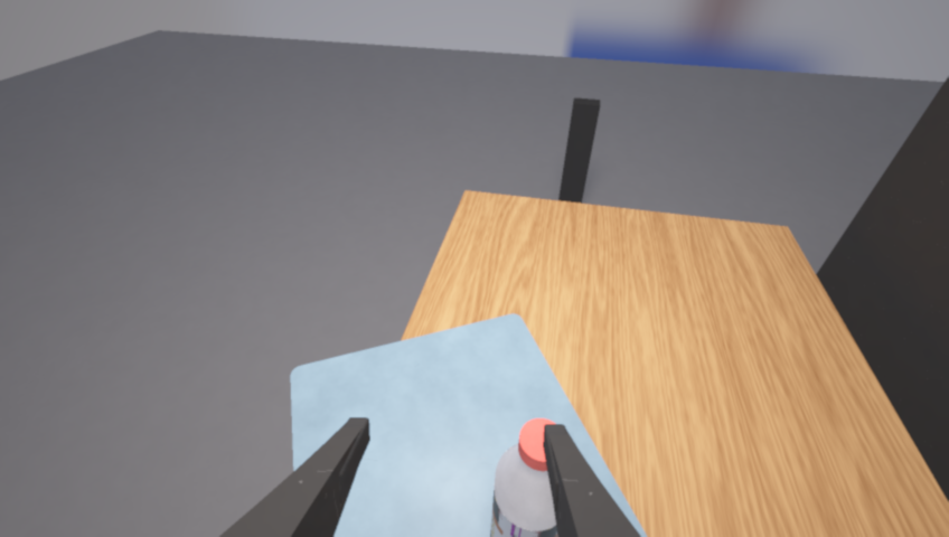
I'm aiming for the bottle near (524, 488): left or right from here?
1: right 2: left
1: right

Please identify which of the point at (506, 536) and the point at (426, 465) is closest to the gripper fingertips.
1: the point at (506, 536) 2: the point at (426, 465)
1: the point at (506, 536)

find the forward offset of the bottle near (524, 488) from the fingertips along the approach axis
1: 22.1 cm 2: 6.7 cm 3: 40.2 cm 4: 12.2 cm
4: 12.2 cm

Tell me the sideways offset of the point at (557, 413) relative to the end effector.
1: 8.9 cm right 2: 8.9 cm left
1: 8.9 cm right

